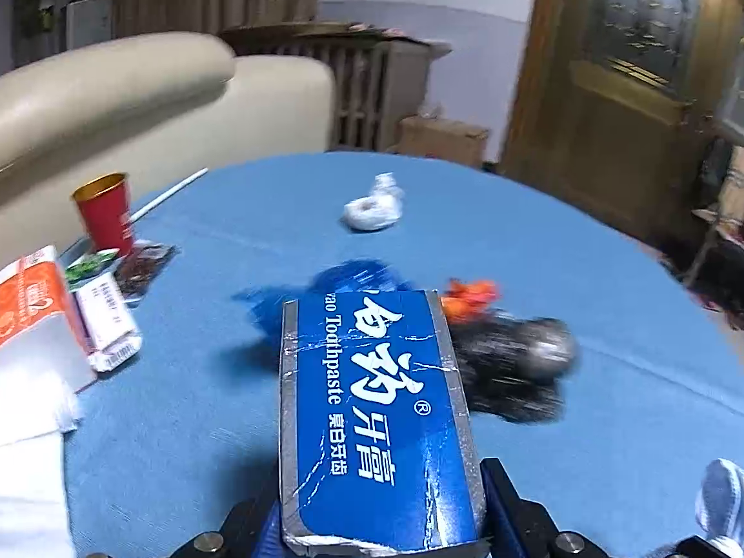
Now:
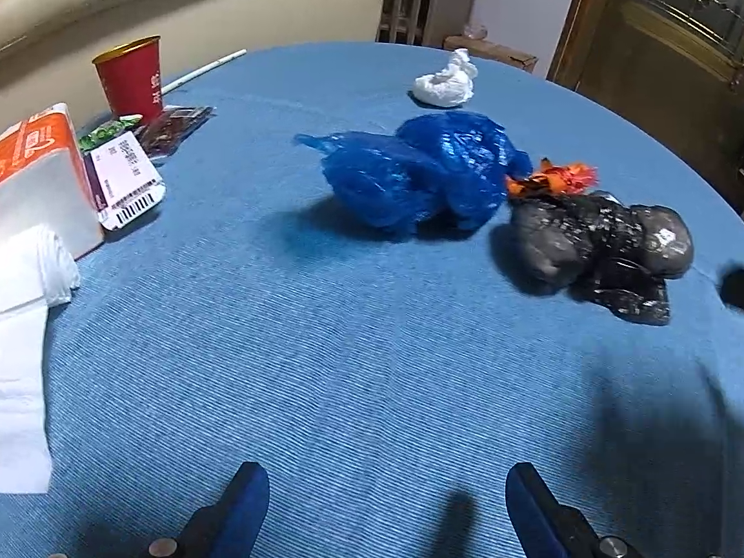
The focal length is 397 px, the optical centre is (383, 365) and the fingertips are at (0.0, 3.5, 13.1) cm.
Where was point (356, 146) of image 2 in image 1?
[277, 300]
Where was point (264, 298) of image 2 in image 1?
[225, 438]
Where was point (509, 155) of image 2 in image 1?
[394, 288]
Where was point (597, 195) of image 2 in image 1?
[491, 313]
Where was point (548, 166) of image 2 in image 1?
[455, 287]
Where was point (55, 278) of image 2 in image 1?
[65, 414]
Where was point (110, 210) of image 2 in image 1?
[99, 355]
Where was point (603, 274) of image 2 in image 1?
[487, 391]
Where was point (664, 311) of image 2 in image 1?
[555, 408]
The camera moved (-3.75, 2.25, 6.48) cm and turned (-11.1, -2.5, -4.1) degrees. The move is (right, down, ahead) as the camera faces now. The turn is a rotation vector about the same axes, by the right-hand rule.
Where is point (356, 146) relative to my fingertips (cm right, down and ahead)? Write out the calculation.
In image 1: (277, 300)
Lens distortion: too large to triangulate
Estimated depth ≈ 16.0 cm
Right of the camera ≈ -1.2 cm
Down from the camera ≈ -9.9 cm
From the fingertips = (right, down, depth) - fingertips = (-1.2, -9.9, 16.0) - (0.0, 3.5, 13.1) = (-1.2, -13.4, 2.9) cm
Between the fingers? no
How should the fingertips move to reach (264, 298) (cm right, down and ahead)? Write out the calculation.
In image 1: (225, 438)
Lens distortion: too large to triangulate
Estimated depth ≈ 17.5 cm
Right of the camera ≈ -5.4 cm
Down from the camera ≈ -3.1 cm
From the fingertips = (right, down, depth) - fingertips = (-5.4, -3.1, 17.5) - (0.0, 3.5, 13.1) = (-5.4, -6.6, 4.4) cm
Between the fingers? no
